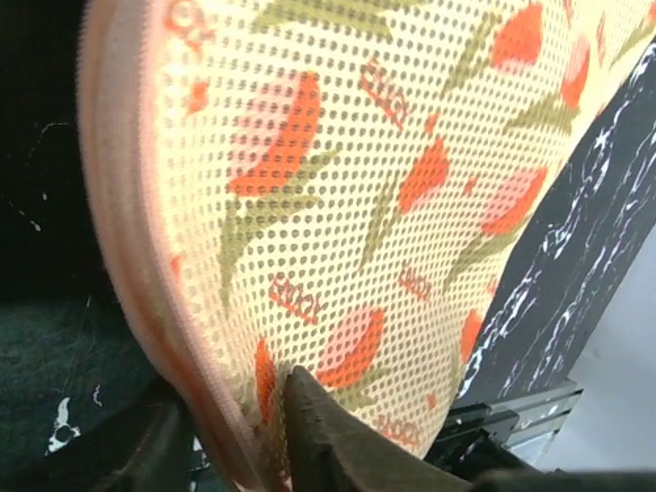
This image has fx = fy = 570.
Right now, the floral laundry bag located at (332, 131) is 7 cm from the gripper tips.
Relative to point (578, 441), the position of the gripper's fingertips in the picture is higher.
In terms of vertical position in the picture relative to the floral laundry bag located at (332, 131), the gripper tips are further down.
